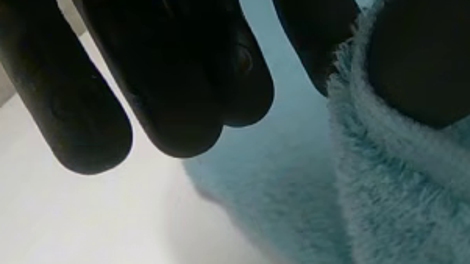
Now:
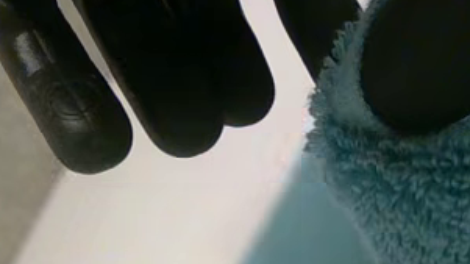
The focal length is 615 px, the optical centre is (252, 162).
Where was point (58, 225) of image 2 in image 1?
[8, 120]
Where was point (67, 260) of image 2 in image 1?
out of view
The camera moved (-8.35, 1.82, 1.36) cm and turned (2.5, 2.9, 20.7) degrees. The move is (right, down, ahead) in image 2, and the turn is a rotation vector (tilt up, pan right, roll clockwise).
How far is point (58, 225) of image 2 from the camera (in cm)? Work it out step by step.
Match in image 1: (8, 120)
Lens distortion: small
Without the rotation = (8, 120) rotated by (-2.5, -2.9, -20.7) degrees = (-23, 242)
Disparity in x = -23 - 58 = -81 px
Pixels from centre = -23 - 252 = -275 px
Depth = (focal length × move right - pixels from centre × move ahead) / disparity = (615 × (-8.35) - (-275) × 1.36) / (-81) = (-5135.25 - (-374)) / (-81) = -4761.25 / (-81) = 58.8 cm
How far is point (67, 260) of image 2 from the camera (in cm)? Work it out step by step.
Match in image 1: out of view, so can't triangulate
Depth by eye ≈ 53.3 cm
